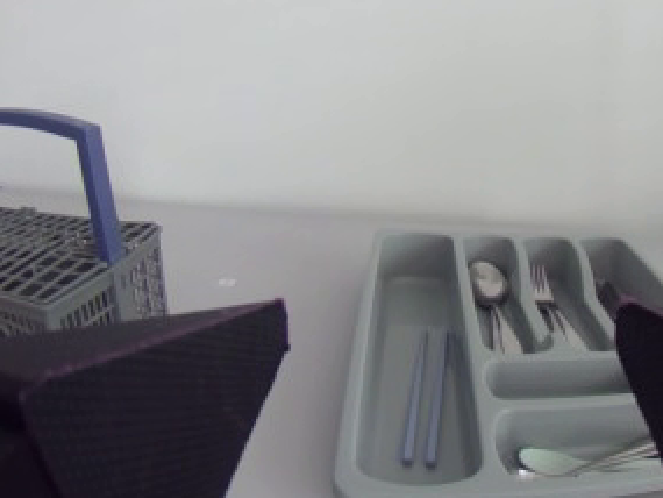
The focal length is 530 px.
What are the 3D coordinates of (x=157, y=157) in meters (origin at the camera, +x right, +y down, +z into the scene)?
(-0.310, -0.149, 0.883)

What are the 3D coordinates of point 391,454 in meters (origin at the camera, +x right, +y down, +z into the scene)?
(0.034, 0.137, 0.331)

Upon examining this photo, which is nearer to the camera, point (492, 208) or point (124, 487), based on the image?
point (124, 487)

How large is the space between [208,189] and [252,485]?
64.0 centimetres

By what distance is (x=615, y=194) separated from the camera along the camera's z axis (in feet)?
2.423

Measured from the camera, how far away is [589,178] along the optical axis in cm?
73.8

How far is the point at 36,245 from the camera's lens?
13.69 inches

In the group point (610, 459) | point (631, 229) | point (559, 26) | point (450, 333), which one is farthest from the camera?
point (631, 229)

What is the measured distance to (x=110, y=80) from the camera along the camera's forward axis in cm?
85.4

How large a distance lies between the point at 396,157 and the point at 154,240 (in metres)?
0.487

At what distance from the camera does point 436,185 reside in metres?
0.795

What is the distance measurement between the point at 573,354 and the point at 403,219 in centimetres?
48.6

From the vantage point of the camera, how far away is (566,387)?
34.6 cm

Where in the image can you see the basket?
(29,261)

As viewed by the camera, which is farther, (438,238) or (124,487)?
(438,238)

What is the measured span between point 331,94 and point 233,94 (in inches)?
6.38

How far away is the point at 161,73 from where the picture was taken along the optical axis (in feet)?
2.718

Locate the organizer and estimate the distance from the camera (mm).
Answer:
[498,366], 350 mm

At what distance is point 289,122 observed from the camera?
810mm
